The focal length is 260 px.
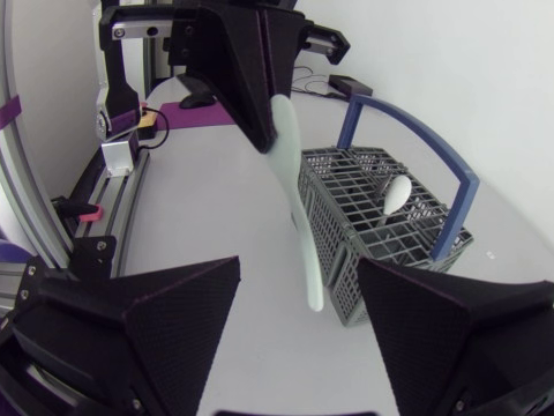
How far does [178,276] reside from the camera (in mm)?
73

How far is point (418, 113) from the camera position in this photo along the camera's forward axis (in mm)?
851

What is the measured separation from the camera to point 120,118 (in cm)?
38.7

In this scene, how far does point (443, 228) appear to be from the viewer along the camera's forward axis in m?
0.201

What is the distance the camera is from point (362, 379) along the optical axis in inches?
9.16

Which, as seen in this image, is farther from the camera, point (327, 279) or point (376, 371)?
point (327, 279)

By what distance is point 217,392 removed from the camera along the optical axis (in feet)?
0.712

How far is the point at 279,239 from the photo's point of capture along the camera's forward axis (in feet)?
1.289

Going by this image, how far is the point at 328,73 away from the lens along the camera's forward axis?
1.525 m

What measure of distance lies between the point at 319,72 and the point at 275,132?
180.8 cm

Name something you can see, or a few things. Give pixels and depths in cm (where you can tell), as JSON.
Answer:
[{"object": "white spoon", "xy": [396, 195], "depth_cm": 24.2}, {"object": "basket", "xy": [388, 247], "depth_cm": 23.1}, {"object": "utensil", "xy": [296, 197]}]

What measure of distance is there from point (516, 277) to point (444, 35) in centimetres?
80.2

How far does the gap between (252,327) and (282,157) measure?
239mm

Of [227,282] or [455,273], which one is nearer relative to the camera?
[227,282]

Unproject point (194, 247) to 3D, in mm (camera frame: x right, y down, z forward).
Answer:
(-120, 58, 366)

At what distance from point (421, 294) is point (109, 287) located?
83 millimetres

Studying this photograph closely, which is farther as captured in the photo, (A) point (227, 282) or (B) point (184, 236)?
(B) point (184, 236)

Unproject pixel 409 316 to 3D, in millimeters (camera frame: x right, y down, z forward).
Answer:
(38, 33, 66)
